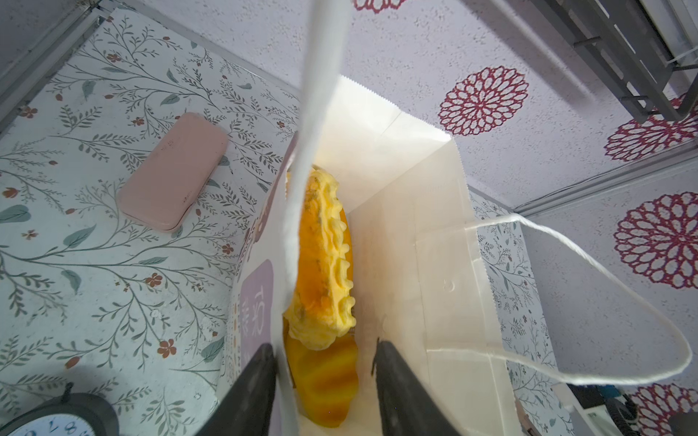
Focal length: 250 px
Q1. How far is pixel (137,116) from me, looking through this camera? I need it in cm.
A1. approx. 32.8 cm

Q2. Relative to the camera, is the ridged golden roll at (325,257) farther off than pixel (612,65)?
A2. no

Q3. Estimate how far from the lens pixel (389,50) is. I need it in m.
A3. approx. 0.478 m

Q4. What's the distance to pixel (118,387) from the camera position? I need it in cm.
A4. approx. 23.4 cm

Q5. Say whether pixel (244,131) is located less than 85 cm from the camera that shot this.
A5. yes

